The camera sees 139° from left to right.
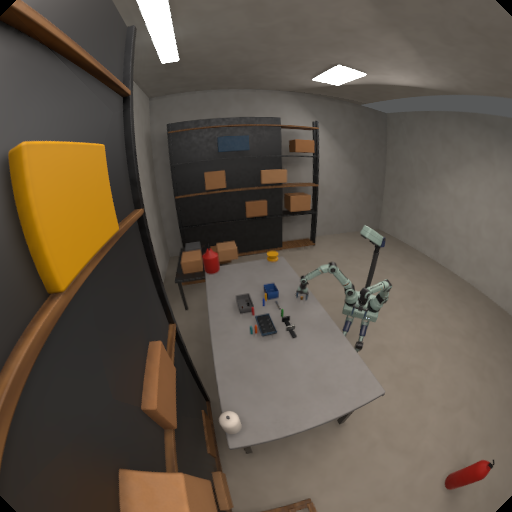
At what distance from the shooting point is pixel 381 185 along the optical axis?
5.507 m

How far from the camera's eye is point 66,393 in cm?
23.7

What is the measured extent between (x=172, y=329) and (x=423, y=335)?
3.237 metres

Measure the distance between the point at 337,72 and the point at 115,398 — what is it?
4394 millimetres

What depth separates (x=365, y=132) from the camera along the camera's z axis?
465.4cm

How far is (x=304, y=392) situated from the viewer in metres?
1.185

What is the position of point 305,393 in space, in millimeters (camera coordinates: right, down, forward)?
(330, 916, 1177)

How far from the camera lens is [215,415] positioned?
1.672 meters

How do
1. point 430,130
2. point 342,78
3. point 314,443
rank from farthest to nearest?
1. point 430,130
2. point 342,78
3. point 314,443

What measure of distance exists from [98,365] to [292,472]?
6.115 feet

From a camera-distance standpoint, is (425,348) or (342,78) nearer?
(425,348)

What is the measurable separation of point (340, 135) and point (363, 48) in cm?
320.0

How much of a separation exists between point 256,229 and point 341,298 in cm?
232.5

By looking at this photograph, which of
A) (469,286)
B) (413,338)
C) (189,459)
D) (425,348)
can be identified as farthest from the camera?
(469,286)

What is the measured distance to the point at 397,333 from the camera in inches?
94.99

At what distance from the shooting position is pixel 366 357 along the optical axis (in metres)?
2.171

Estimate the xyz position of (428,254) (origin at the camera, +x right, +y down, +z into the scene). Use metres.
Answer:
(4.590, -0.040, 4.321)

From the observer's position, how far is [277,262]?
9.240 ft

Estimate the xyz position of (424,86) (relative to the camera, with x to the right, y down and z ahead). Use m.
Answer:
(2.966, -2.984, 1.985)

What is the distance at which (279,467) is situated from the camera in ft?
3.819

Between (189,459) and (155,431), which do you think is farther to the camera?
(189,459)

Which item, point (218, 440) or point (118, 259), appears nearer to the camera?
point (118, 259)

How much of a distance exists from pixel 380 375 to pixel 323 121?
5323mm
